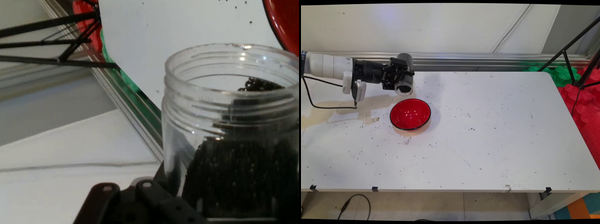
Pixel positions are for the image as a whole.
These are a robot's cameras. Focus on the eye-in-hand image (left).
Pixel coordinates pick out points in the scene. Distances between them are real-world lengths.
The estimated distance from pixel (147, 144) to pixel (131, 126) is 11 centimeters.
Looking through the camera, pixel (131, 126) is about 92 centimeters away.
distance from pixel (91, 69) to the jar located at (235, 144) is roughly 108 centimeters
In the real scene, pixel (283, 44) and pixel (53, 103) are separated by 91 centimeters, point to point.
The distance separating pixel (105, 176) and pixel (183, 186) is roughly 67 centimeters.
